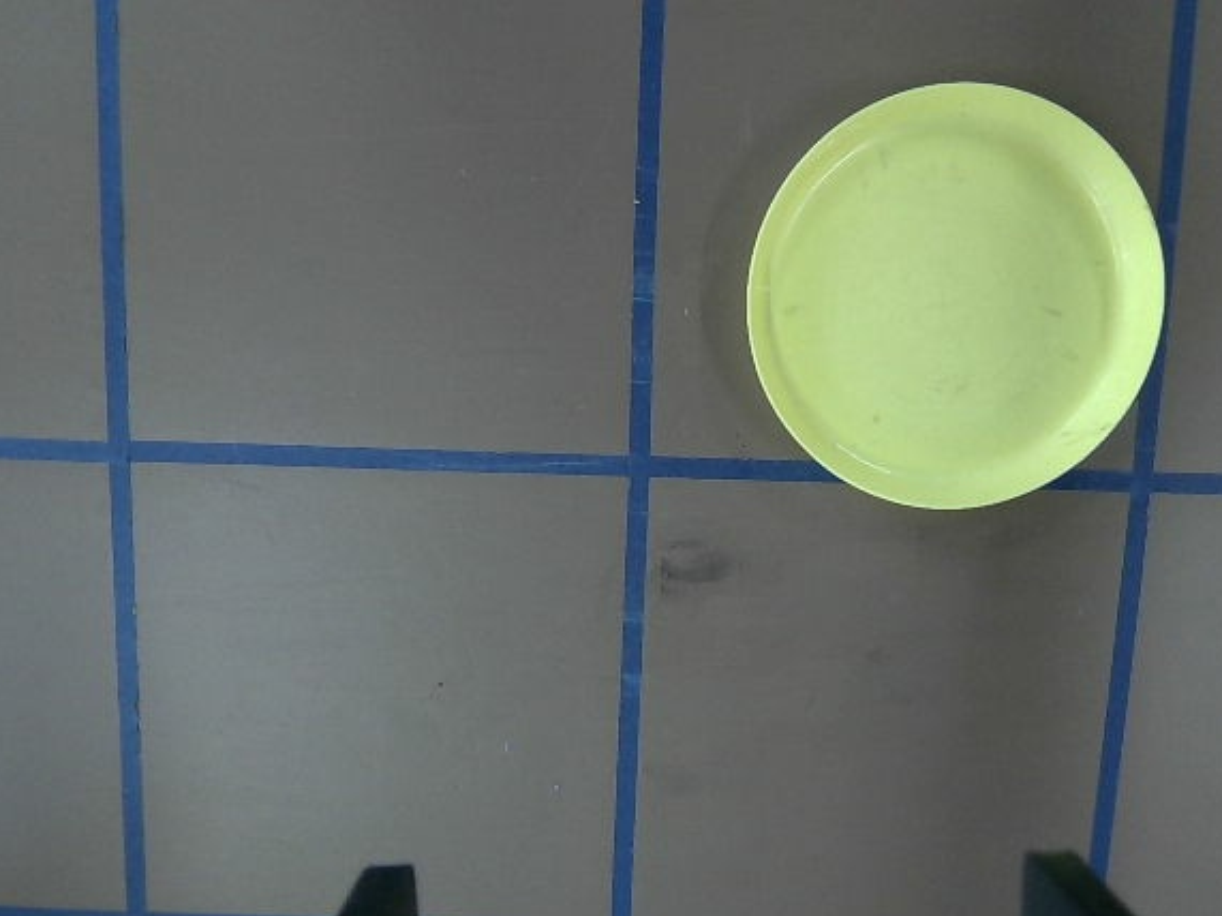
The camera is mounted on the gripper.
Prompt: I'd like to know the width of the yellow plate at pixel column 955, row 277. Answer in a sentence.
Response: The yellow plate at pixel column 955, row 277 has a width of 18.5 centimeters.

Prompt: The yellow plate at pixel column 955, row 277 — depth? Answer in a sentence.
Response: Seen from the camera, the yellow plate at pixel column 955, row 277 lies at a depth of 45.2 centimeters.

